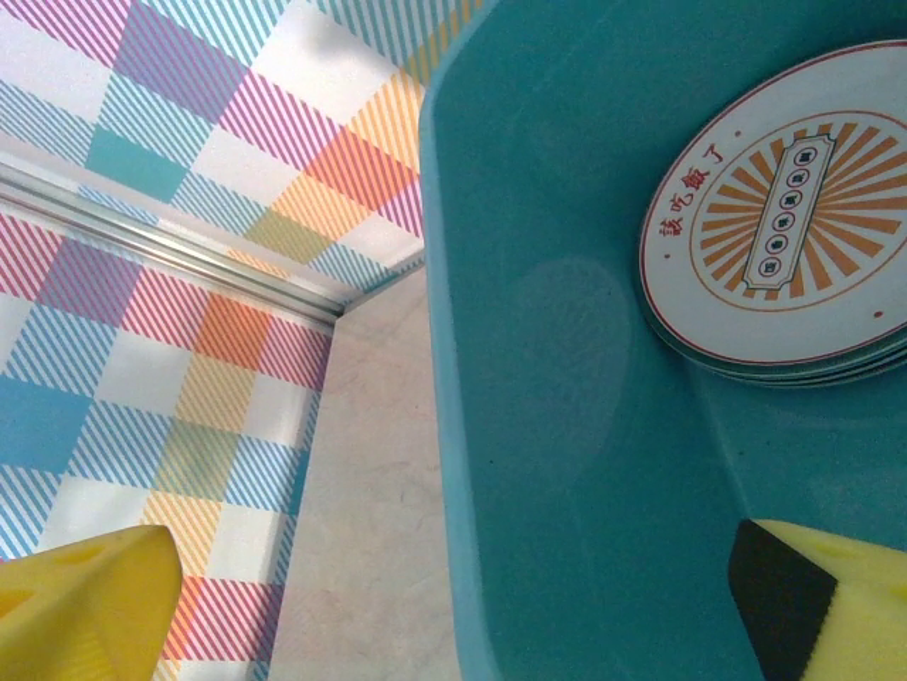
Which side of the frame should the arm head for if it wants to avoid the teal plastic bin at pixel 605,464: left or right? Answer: Left.
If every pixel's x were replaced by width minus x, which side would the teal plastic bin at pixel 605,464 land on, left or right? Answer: Left.
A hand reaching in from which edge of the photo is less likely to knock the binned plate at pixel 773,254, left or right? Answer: Left.
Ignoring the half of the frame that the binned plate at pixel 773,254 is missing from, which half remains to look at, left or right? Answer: Right.
